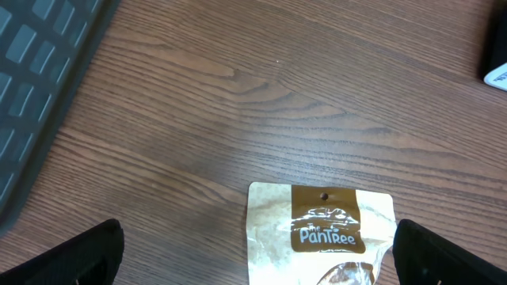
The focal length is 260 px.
fingertips to the brown pouch: 17 cm
